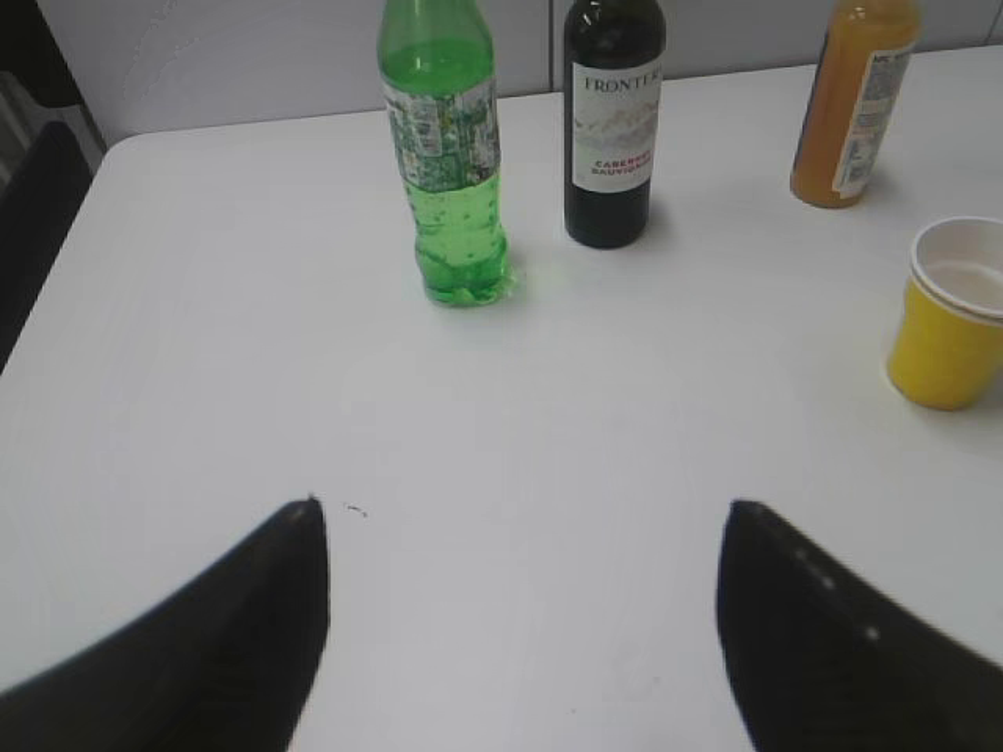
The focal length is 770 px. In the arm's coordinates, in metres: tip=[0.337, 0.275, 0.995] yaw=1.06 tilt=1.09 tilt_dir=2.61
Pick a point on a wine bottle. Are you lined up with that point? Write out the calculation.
Wine bottle: pixel (611, 121)
Where the gripper would land if it went straight down: below the picture
Offset right in the picture: about 0.062 m
Offset up in the picture: about 0.356 m
Picture right, in the arm's axes = (cos(yaw), sin(yaw)) = (cos(1.06), sin(1.06)) = (0.489, 0.872)
Picture up, in the arm's axes = (-sin(yaw), cos(yaw)) = (-0.872, 0.489)
Move = offset right * picture right + offset up * picture up = 0.062 * (0.489, 0.872) + 0.356 * (-0.872, 0.489) = (-0.280, 0.228) m
Goal = tip + move = (0.337, 0.275) + (-0.280, 0.228) = (0.057, 0.503) m
Length of the move = sqrt((-0.280)^2 + 0.228^2) = 0.361 m
Lined up (within 0.02 m)? 0.361 >= 0.02, so no
